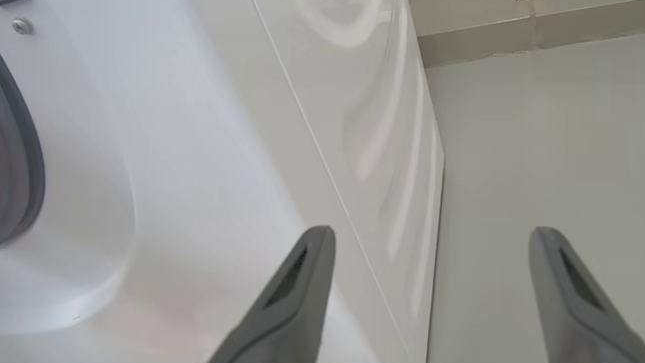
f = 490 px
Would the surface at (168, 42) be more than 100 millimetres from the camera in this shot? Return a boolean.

true

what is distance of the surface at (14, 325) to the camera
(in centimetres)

48.1 centimetres

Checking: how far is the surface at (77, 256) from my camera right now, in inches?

16.4 inches

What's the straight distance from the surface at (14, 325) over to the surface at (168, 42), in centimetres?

36.6 centimetres

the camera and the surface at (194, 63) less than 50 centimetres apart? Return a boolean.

true

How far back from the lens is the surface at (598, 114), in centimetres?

80.6 centimetres

